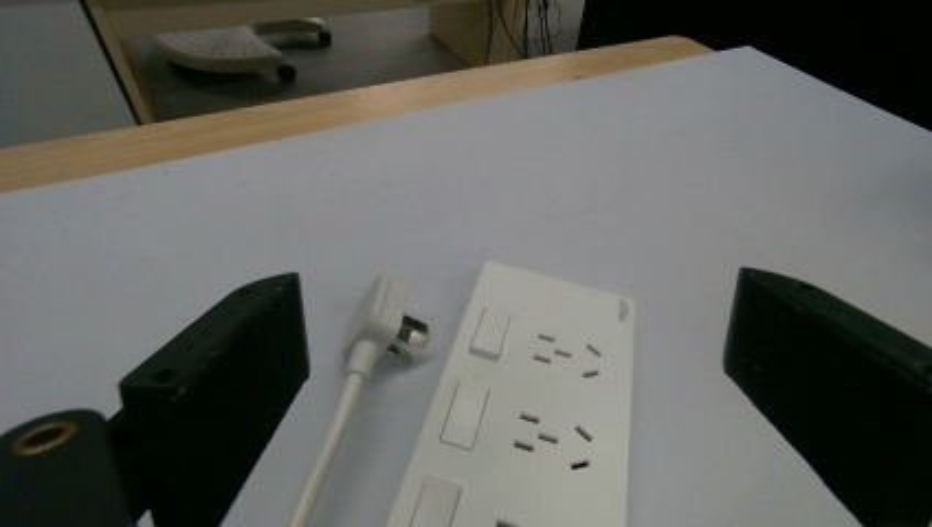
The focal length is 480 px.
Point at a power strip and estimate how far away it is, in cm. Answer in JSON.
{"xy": [519, 460], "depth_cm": 18.9}
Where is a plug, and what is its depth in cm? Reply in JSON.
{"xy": [390, 332], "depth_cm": 22.0}
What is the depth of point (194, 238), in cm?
29.0
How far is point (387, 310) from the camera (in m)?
0.22
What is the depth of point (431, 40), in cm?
203.9
